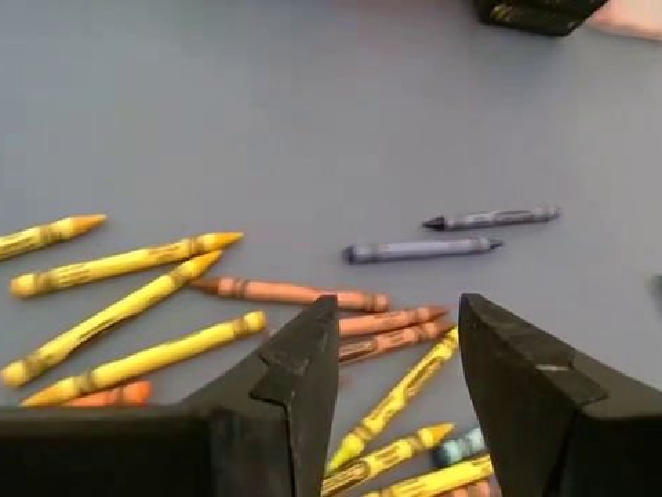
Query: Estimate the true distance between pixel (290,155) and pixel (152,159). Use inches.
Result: 2.8 in
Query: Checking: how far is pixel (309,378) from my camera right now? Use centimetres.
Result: 7.2 cm
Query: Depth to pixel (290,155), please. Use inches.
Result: 9.9 in
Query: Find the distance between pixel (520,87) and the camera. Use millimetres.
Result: 328 mm
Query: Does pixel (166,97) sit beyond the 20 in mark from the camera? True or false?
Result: False
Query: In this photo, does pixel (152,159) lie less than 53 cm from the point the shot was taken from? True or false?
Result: True
